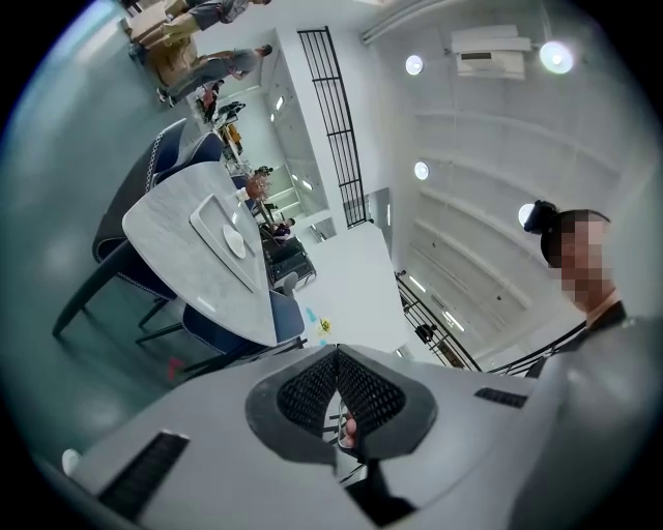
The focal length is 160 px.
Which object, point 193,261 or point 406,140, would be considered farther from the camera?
point 406,140

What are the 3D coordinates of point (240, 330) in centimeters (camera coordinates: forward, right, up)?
(38.4, -26.2, -18.0)

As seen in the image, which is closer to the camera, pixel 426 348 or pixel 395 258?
pixel 426 348

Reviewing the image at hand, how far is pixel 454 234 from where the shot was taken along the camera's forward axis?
4.45 metres

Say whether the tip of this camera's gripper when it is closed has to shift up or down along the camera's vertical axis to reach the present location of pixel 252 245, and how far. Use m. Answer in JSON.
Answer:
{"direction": "up", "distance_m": 0.178}

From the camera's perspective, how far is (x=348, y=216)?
5.07 metres

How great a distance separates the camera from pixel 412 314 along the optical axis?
4.86 m

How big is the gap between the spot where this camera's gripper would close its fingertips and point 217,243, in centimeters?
49.1

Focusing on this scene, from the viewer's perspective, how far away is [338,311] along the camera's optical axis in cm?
339.7

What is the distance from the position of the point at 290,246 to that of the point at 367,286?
85.47 inches

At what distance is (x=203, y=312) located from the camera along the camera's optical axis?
0.28 m

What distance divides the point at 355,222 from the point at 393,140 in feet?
9.48

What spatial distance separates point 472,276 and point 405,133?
5119 millimetres

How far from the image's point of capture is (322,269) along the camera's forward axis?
4137mm

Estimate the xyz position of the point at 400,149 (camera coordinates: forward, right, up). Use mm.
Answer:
(3945, 2021, 3609)

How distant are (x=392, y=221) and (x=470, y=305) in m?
4.45

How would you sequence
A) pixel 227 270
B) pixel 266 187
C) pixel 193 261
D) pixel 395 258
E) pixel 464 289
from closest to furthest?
pixel 193 261
pixel 227 270
pixel 266 187
pixel 464 289
pixel 395 258

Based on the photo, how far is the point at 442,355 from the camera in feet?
13.17

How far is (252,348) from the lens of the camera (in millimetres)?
536

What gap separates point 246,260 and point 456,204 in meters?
5.53

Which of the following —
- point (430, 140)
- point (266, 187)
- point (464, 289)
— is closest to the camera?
point (266, 187)

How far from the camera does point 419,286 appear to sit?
265.55 inches

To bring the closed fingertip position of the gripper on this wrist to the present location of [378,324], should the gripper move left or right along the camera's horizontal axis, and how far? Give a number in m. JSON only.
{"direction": "right", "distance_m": 0.924}

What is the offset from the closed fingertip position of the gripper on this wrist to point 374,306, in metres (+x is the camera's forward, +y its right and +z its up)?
(3.265, 0.882, -0.844)

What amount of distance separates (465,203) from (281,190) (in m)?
6.61

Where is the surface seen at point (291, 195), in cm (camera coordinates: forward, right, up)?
(598.6, -175.9, 295.0)
